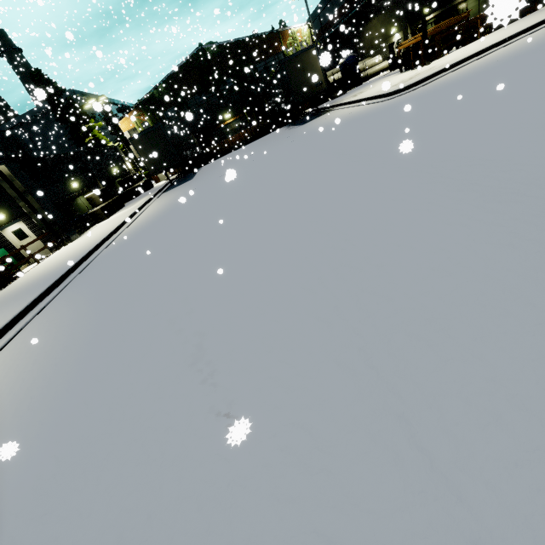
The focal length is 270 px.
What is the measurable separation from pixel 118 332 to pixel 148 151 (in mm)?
19519

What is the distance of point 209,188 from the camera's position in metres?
13.6

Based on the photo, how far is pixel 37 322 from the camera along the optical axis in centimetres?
703

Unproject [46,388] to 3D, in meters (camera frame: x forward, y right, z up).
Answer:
(4.05, -3.36, -1.73)

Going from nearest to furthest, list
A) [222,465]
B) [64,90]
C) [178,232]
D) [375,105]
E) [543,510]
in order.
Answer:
1. [543,510]
2. [222,465]
3. [178,232]
4. [375,105]
5. [64,90]

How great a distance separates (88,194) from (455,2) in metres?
31.1

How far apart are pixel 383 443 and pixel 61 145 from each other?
6005 centimetres

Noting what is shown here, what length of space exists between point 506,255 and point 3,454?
15.1 feet

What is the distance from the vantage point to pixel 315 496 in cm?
166

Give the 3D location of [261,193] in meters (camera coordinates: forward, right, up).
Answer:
(8.44, -0.36, 2.44)

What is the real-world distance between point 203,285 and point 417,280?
332 cm

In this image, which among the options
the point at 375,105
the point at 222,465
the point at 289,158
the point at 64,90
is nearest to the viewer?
the point at 222,465

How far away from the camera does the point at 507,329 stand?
200 cm

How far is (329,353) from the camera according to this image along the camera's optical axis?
2473 mm

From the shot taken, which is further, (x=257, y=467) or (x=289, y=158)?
(x=289, y=158)

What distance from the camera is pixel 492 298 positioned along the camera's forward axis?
2.26 meters

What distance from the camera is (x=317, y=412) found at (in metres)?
2.08

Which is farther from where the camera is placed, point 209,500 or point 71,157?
point 71,157

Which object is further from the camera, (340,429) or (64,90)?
(64,90)

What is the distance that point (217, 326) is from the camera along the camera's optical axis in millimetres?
3535

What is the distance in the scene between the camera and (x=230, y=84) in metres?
31.6

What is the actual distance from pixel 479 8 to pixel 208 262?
92.5 ft

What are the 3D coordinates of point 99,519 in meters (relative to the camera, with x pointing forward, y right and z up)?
(2.10, -1.34, -1.90)
